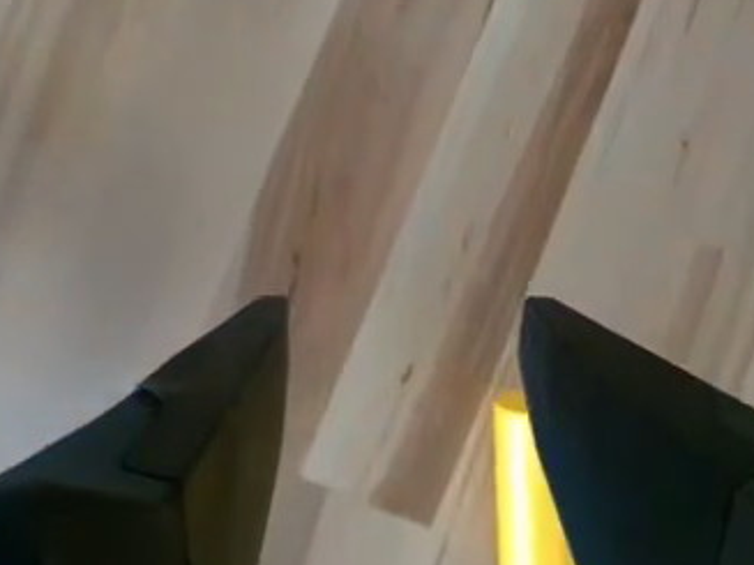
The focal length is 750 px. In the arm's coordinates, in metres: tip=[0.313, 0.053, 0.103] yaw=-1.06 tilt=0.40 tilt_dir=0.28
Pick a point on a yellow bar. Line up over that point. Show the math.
Yellow bar: at (524, 559)
Where the gripper would land: (347, 284)
Offset right in the image ≈ 0.053 m
Offset up in the image ≈ -0.084 m
Image right, in the arm's axes = (cos(yaw), sin(yaw)) = (cos(-1.06), sin(-1.06)) = (0.489, -0.872)
Image up, in the arm's axes = (-sin(yaw), cos(yaw)) = (0.872, 0.489)
Move = offset right * image right + offset up * image up = 0.053 * (0.489, -0.872) + (-0.084) * (0.872, 0.489) = (-0.047, -0.087) m
Target = tip + move = (0.313, 0.053) + (-0.047, -0.087) = (0.266, -0.034) m
Length of the move = sqrt((-0.047)^2 + (-0.087)^2) = 0.099 m
Lined up before the move (within 0.02 m)? 0.099 >= 0.02, so no
